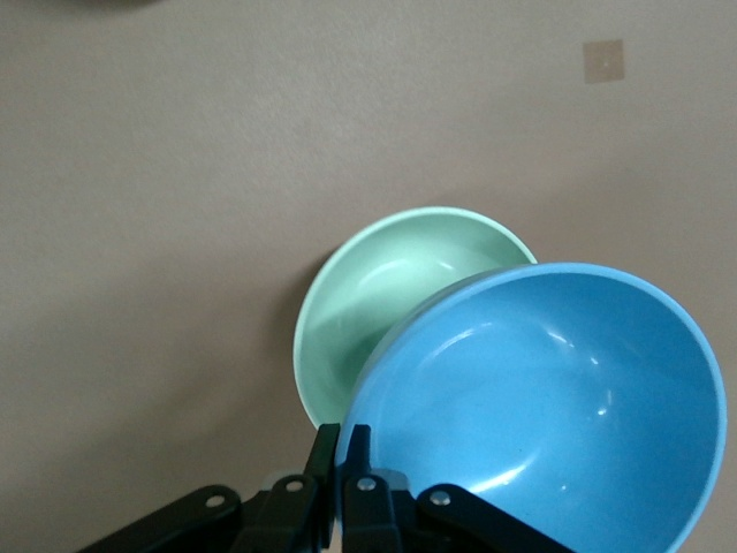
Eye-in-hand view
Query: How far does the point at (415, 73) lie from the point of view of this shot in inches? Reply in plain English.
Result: Looks like 9.6 inches.
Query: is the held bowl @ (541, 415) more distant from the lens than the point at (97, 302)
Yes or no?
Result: no
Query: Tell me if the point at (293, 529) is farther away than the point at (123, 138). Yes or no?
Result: no
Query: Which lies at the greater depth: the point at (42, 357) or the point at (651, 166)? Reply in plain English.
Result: The point at (651, 166) is further.
